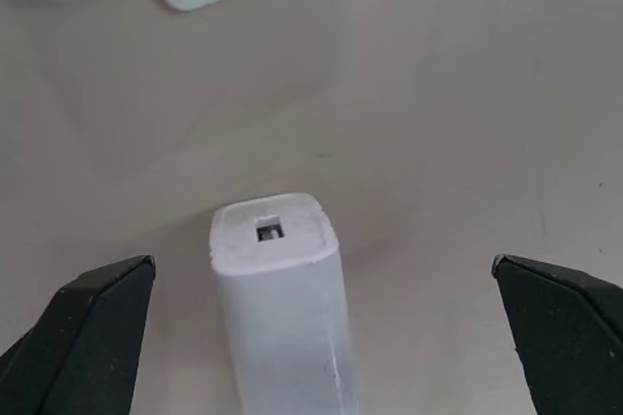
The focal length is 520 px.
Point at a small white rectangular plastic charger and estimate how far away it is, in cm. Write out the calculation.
Pixel: (285, 331)
Endpoints: (229, 347), (348, 325)
Apparent size = sqrt((348 - 229)^2 + (347 - 325)^2) = 121 px
Physical size ≈ 2.2 cm
Depth = focal length * physical size / apparent size = 520 * 2.2 / 121 = 9.5 cm
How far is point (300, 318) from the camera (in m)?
0.091
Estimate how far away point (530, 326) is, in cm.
9.1
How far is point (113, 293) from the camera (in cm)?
8.5
